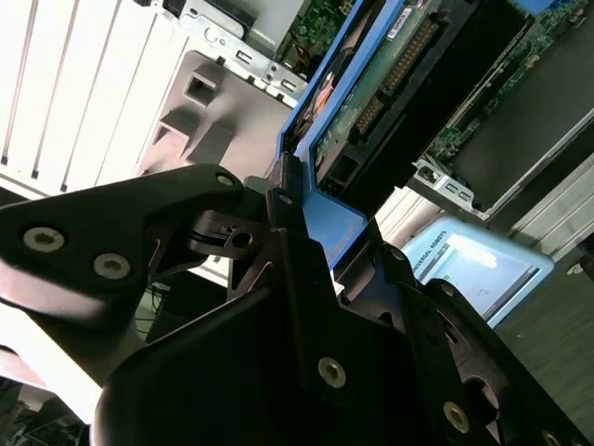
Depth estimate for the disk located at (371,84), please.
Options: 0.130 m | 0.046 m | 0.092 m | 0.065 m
0.130 m
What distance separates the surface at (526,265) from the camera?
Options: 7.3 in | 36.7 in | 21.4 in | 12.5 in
21.4 in
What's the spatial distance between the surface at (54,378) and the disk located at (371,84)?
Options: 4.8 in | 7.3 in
4.8 in
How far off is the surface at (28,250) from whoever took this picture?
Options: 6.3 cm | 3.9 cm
6.3 cm
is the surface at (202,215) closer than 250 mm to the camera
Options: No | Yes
Yes
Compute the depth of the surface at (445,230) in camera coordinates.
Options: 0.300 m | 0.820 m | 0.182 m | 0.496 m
0.496 m
